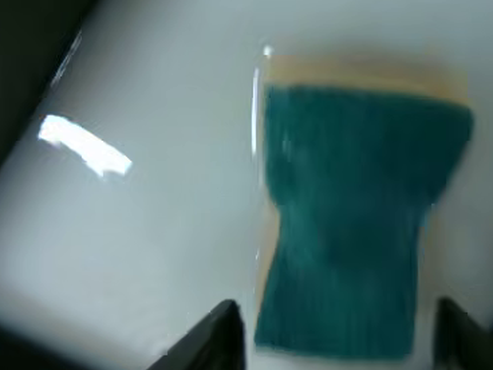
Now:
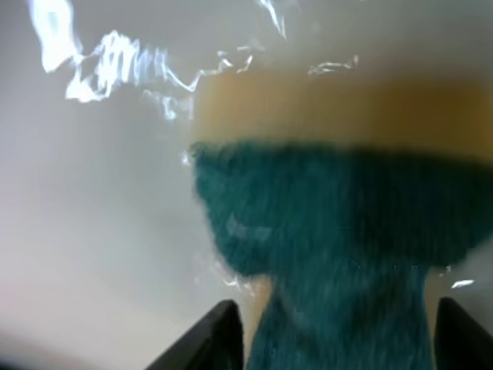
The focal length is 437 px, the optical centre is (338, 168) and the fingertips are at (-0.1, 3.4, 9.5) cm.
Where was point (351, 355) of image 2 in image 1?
[356, 282]
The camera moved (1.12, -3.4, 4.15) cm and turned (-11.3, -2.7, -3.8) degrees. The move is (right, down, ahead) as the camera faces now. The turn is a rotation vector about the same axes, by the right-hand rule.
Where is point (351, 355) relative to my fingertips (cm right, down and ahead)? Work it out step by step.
In image 1: (356, 282)
Lens distortion: small
With the camera's turn undone = (356, 282) rotated by (11.3, 2.7, 3.8) degrees = (371, 195)
Disparity in y = 195 - 355 = -160 px
Pixels from centre = 195 - 168 = 27 px
Depth = (focal length * move down - pixels from centre * move ahead) / disparity = (437 * (-3.4) - 27 * 4.15) / (-160) = (-1485.8 - 112.05) / (-160) = -1597.85 / (-160) = 10.0 cm
Right of the camera = (x - centre x) * depth / focal length = (351 - 338) * 10.0 / 437 = 0.3 cm
Down from the camera = (y - centre y) * depth / focal length = (355 - 168) * 10.0 / 437 = 4.3 cm
From the fingertips = (right, down, depth) - fingertips = (0.3, 4.3, 10.0) - (-0.1, 3.4, 9.5) = (0.4, 0.9, 0.5) cm
Would the fingertips close on that exact spot? maybe
